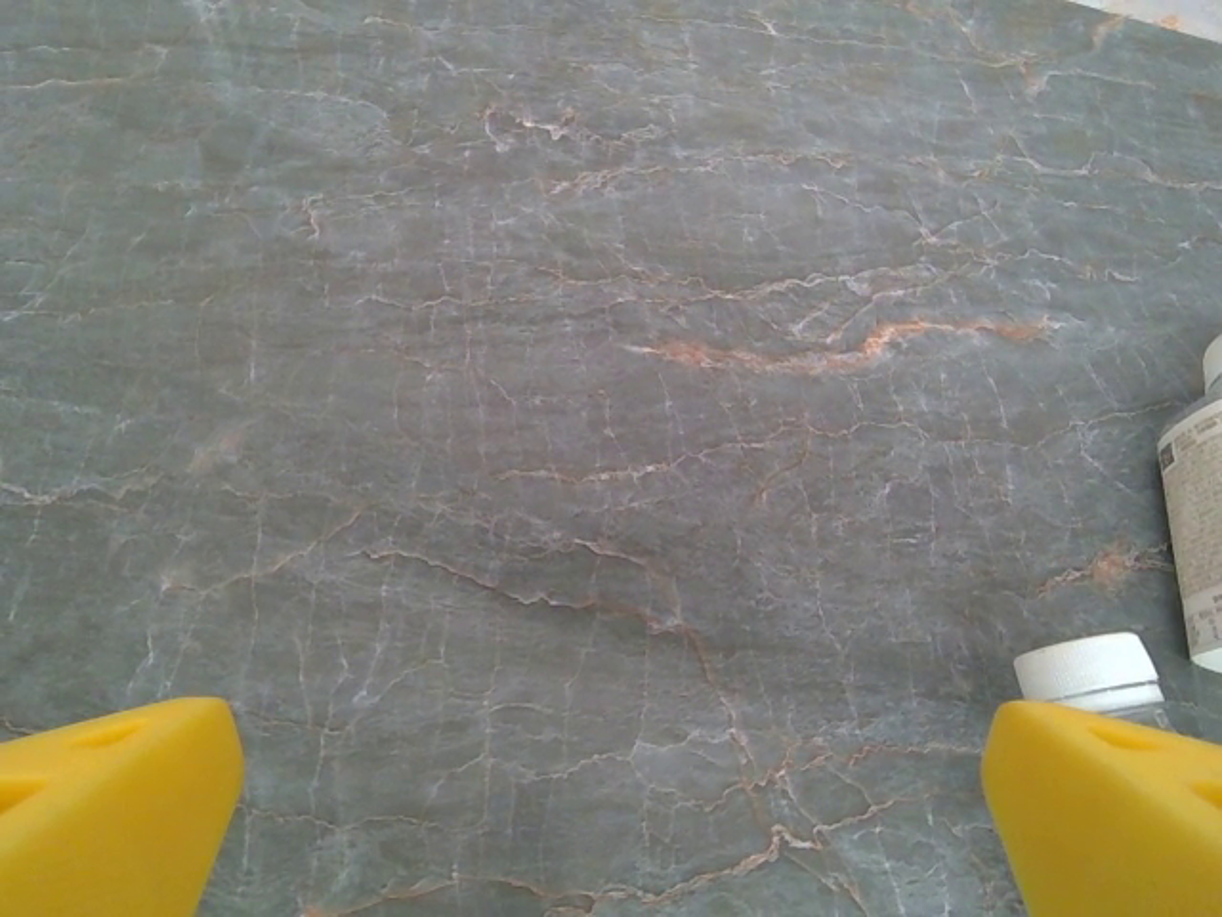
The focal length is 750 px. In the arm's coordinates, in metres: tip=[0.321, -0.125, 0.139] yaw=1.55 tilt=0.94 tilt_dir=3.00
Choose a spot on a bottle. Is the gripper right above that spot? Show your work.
Bottle: pixel (1190, 444)
Spot straight below the gripper: (546, 800)
Offset right in the picture ~ 0.216 m
Offset up in the picture ~ 0.110 m
Picture right, in the arm's axes = (cos(yaw), sin(yaw)) = (cos(1.55), sin(1.55)) = (0.021, 1.000)
Picture up, in the arm's axes = (-sin(yaw), cos(yaw)) = (-1.000, 0.021)
Move = offset right * picture right + offset up * picture up = 0.216 * (0.021, 1.000) + 0.110 * (-1.000, 0.021) = (-0.105, 0.218) m
Target = tip + move = (0.321, -0.125) + (-0.105, 0.218) = (0.216, 0.093) m
Length of the move = sqrt((-0.105)**2 + 0.218**2) = 0.242 m
Lined up (within 0.02 m)? 0.242 >= 0.02, so no
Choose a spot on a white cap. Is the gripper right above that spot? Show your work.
White cap: pixel (1104, 673)
Spot straight below the gripper: (546, 800)
Offset right in the picture ~ 0.139 m
Offset up in the picture ~ 0.027 m
Picture right, in the arm's axes = (cos(yaw), sin(yaw)) = (cos(1.55), sin(1.55)) = (0.021, 1.000)
Picture up, in the arm's axes = (-sin(yaw), cos(yaw)) = (-1.000, 0.021)
Move = offset right * picture right + offset up * picture up = 0.139 * (0.021, 1.000) + 0.027 * (-1.000, 0.021) = (-0.024, 0.140) m
Target = tip + move = (0.321, -0.125) + (-0.024, 0.140) = (0.297, 0.015) m
Length of the move = sqrt((-0.024)**2 + 0.140**2) = 0.142 m
Lined up (within 0.02 m)? 0.142 >= 0.02, so no
